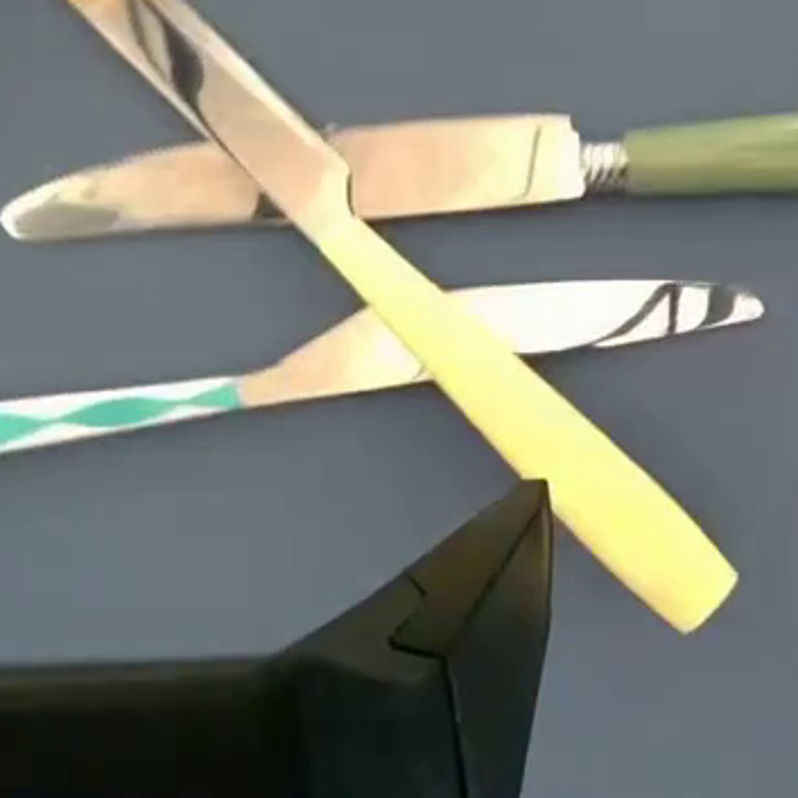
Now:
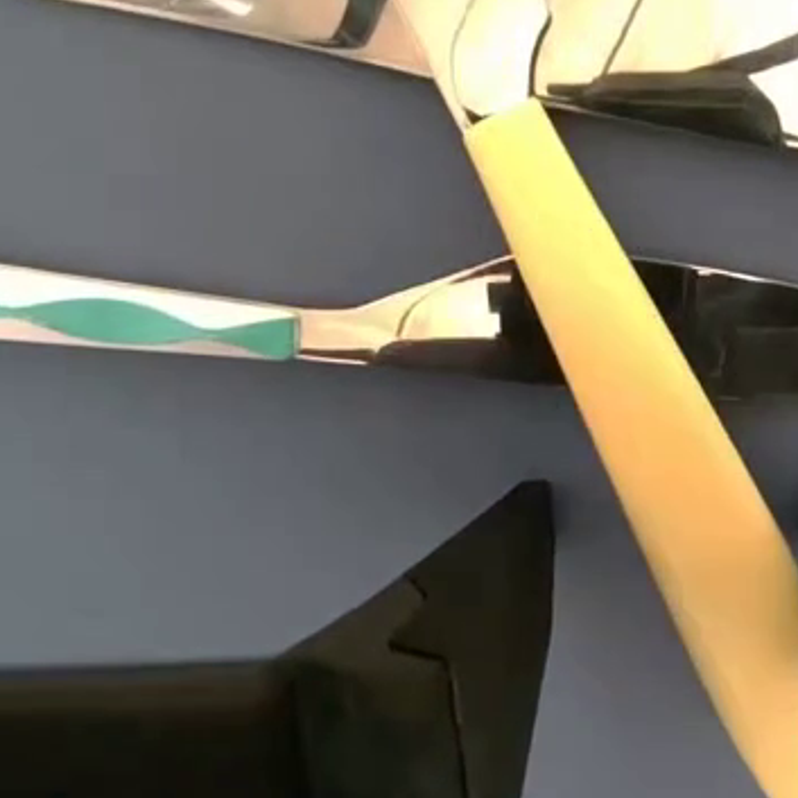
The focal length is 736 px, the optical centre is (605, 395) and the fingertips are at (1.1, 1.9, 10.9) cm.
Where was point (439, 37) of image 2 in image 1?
[291, 199]
